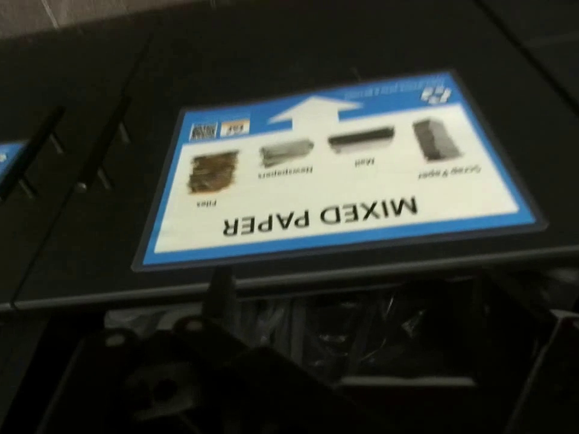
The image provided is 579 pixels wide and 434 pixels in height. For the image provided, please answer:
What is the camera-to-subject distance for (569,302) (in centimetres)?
33.2

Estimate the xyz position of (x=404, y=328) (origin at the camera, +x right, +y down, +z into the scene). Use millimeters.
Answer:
(176, 171, 684)

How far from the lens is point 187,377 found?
0.11 meters

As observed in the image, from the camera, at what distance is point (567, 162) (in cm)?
35.7

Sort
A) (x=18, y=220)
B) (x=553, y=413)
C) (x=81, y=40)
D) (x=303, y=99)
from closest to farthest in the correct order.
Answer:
(x=553, y=413) → (x=18, y=220) → (x=303, y=99) → (x=81, y=40)

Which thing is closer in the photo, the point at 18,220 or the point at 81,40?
the point at 18,220

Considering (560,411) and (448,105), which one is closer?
(560,411)

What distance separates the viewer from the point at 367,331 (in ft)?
2.19

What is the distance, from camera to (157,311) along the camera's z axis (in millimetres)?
362

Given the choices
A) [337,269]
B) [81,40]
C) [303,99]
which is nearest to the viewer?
[337,269]

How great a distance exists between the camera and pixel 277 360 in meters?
0.09

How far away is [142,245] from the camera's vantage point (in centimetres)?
35.4

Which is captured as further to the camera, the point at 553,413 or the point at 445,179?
the point at 445,179

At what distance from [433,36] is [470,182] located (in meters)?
0.28

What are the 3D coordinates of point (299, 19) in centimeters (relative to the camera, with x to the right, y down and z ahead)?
(1.5, -29.6, 66.6)

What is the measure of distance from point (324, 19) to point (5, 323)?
55.7 cm

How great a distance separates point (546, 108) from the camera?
1.349ft

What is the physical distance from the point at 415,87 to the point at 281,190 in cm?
20.2

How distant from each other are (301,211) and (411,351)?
0.40 metres

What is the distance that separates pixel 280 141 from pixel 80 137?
9.52 inches

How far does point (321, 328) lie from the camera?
27.36 inches

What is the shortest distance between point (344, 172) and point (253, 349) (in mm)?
302

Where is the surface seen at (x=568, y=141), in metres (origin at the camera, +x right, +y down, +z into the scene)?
(0.229, -0.062, 0.374)
